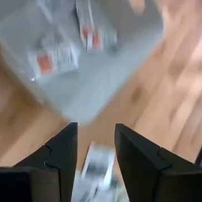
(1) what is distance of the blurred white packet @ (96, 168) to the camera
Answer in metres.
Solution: 0.273
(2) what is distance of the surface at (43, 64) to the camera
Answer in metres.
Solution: 0.222
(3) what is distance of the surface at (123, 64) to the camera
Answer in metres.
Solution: 0.244
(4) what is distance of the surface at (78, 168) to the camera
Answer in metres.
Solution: 0.257
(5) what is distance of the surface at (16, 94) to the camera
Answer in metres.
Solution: 0.207
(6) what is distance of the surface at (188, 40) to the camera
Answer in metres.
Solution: 0.447
